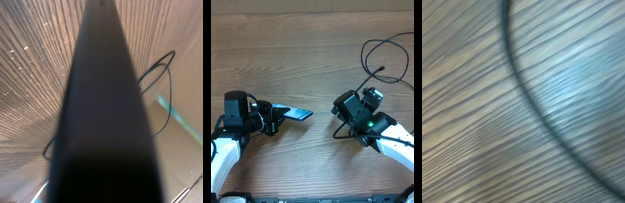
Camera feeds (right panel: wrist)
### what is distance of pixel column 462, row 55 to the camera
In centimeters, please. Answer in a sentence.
Pixel column 462, row 55 sits 19.7 centimeters from the camera.

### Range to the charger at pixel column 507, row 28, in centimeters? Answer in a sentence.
The distance from the camera to the charger at pixel column 507, row 28 is 19.0 centimeters.

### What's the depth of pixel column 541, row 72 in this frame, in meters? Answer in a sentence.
The camera sees pixel column 541, row 72 at a depth of 0.184 meters.

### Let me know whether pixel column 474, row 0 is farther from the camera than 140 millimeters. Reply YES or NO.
YES.

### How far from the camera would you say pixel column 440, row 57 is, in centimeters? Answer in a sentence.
The distance from the camera to pixel column 440, row 57 is 20.1 centimeters.

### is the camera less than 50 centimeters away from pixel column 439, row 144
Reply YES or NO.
YES.

